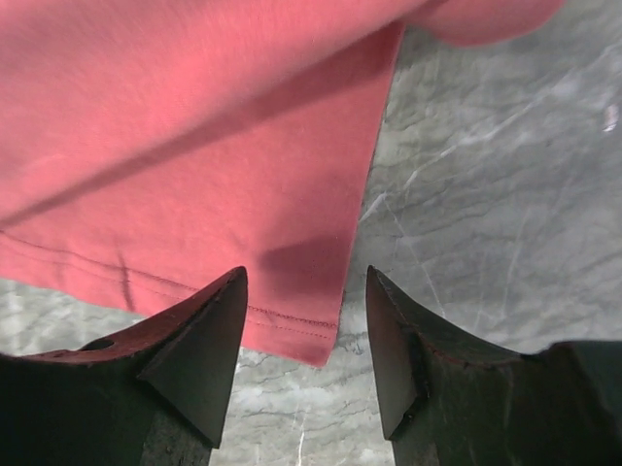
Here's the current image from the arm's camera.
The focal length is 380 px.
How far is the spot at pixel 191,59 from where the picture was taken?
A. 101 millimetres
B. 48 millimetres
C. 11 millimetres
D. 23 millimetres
A
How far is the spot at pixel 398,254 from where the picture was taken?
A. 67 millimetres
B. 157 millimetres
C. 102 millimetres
B
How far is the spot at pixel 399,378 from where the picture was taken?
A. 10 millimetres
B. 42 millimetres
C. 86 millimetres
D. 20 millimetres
C
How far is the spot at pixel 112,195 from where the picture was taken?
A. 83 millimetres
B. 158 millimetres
B
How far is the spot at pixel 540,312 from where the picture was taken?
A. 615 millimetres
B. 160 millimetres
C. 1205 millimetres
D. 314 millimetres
B
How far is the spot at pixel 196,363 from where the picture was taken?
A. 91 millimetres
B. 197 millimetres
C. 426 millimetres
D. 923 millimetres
A
